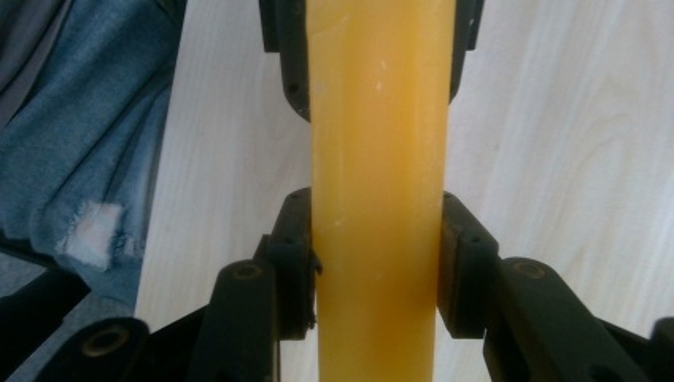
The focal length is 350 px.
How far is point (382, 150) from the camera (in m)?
0.068
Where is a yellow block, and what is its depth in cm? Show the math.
Position in the image: (377, 191)
Edges: (312, 191), (442, 191)
Span in the image = 442 − 312 = 130 px
True span ≈ 2.8 cm
Depth = focal length × true span ÷ span in the image = 350 × 2.8 ÷ 130 = 7.5 cm
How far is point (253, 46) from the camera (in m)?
0.186
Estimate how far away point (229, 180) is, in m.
0.204
